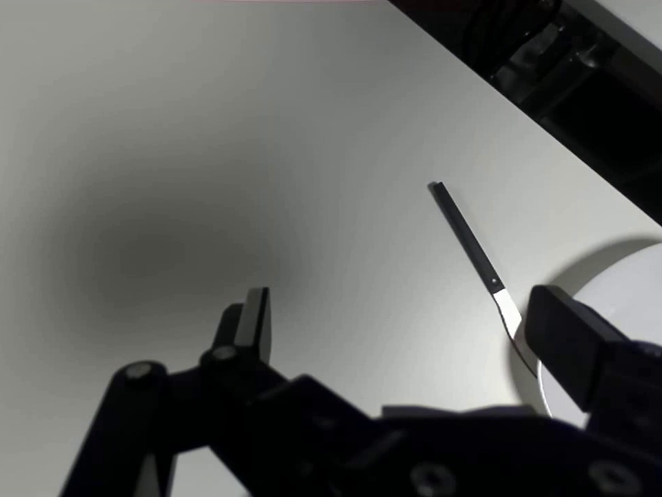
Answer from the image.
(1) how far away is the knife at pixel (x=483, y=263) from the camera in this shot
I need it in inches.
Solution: 17.3
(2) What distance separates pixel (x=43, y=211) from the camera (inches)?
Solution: 18.3
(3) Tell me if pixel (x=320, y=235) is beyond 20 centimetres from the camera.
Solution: Yes.
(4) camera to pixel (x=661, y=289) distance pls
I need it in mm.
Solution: 430
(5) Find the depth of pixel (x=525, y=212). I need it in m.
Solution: 0.448
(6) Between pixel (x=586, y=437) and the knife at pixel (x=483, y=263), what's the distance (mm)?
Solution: 370
